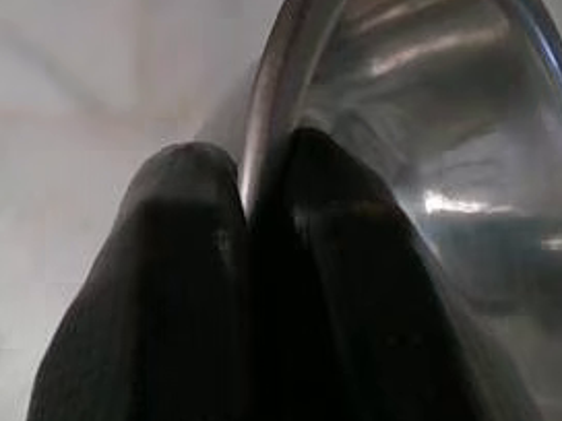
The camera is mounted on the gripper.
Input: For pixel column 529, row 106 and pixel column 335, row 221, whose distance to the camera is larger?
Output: Pixel column 529, row 106
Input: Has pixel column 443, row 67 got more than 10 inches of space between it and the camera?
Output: No
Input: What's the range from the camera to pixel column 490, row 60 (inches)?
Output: 6.8 inches
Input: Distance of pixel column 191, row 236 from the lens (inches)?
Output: 2.7 inches
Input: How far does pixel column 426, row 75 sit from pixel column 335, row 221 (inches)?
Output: 3.9 inches
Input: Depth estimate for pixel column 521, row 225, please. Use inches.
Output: 7.4 inches
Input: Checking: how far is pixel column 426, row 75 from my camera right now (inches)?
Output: 6.6 inches
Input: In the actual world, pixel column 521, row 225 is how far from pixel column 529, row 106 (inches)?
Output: 1.0 inches
